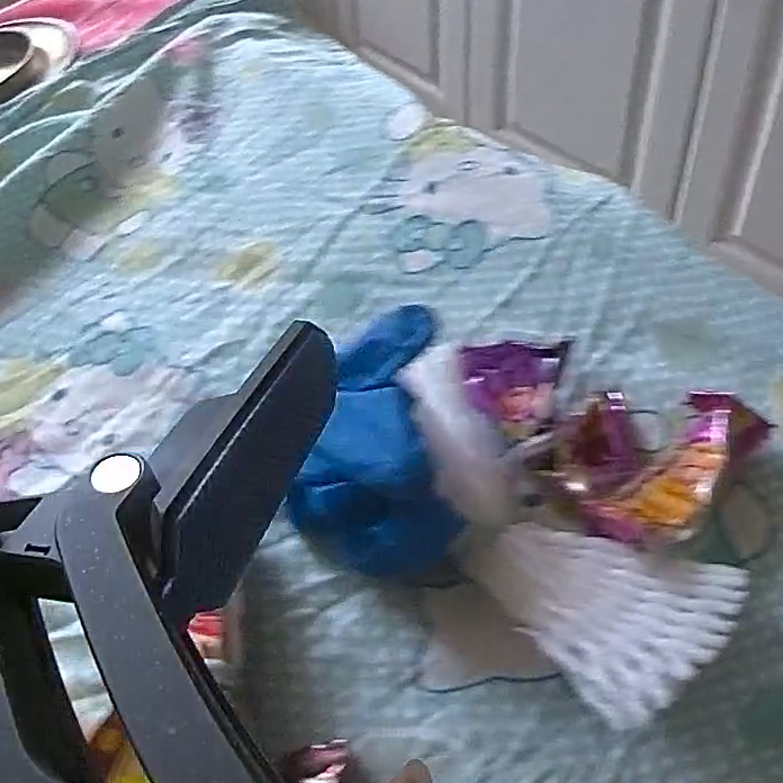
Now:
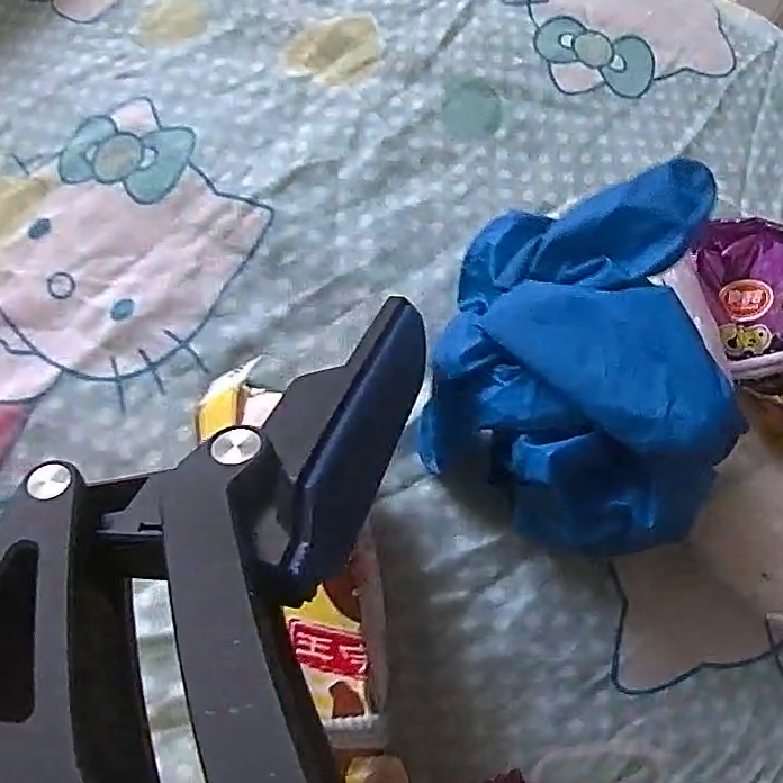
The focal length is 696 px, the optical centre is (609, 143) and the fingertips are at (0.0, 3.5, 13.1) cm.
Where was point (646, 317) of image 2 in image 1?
[369, 406]
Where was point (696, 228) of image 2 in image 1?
[418, 349]
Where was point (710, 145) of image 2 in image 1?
[528, 294]
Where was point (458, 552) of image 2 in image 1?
[309, 583]
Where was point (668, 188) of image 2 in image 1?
[398, 324]
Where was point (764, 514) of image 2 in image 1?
[511, 555]
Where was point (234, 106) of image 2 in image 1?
[180, 310]
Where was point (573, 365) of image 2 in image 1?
[335, 437]
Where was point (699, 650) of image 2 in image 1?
[491, 665]
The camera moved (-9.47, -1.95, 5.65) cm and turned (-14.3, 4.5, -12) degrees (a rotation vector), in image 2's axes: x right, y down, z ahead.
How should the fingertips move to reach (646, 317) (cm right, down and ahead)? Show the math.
Same point in image 1: (369, 406)
Lens distortion: too large to triangulate
Depth by eye: about 12.0 cm
Right of the camera = (x - centre x) * depth / focal length = (646 - 609) * 12.0 / 696 = 0.6 cm
Down from the camera = (y - centre y) * depth / focal length = (317 - 143) * 12.0 / 696 = 3.0 cm
From the fingertips = (right, down, depth) - fingertips = (0.6, 3.0, 12.0) - (0.0, 3.5, 13.1) = (0.6, -0.5, -1.1) cm
Would closing now pinch that exact spot? yes
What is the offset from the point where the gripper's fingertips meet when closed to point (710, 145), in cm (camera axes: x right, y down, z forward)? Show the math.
Same point in image 1: (528, 294)
Lens distortion: small
Without the rotation = (528, 294) rotated by (14.3, -4.5, 12) degrees = (463, 94)
Disparity in x = 463 - 710 = -247 px
Pixels from centre = 463 - 609 = -146 px
Depth = (focal length * move right - pixels from centre * move ahead) / disparity = (696 * (-9.47) - (-146) * 5.65) / (-247) = (-6591.12 - (-824.9)) / (-247) = -5766.22 / (-247) = 23.3 cm
Right of the camera = (x - centre x) * depth / focal length = (710 - 609) * 23.3 / 696 = 3.4 cm
Down from the camera = (y - centre y) * depth / focal length = (145 - 143) * 23.3 / 696 = 0.1 cm
From the fingertips = (right, down, depth) - fingertips = (3.4, 0.1, 23.3) - (0.0, 3.5, 13.1) = (3.4, -3.4, 10.2) cm
Would closing now pinch that exact spot? no
